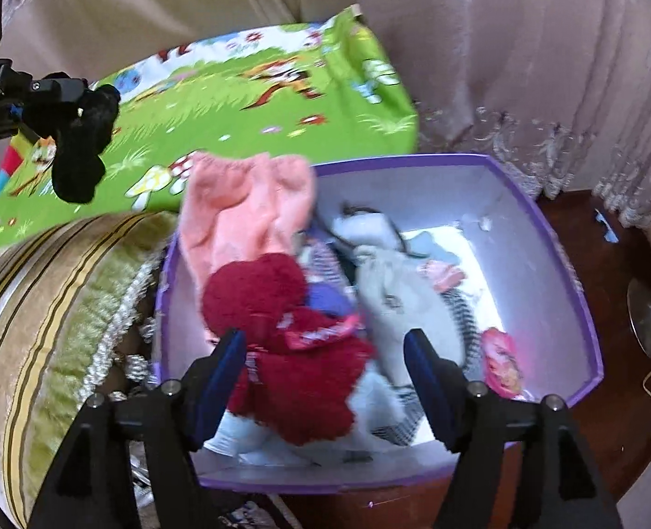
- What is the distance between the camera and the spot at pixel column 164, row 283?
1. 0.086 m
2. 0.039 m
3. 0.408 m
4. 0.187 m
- 4
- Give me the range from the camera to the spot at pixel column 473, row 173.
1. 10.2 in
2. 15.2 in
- 1
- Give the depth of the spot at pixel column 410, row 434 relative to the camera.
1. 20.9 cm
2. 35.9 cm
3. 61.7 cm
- 1
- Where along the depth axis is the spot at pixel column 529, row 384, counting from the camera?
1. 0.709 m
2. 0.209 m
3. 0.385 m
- 2
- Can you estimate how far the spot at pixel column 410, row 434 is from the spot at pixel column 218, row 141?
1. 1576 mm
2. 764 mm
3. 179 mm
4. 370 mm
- 4
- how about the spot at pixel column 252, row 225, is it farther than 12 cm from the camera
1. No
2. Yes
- 2
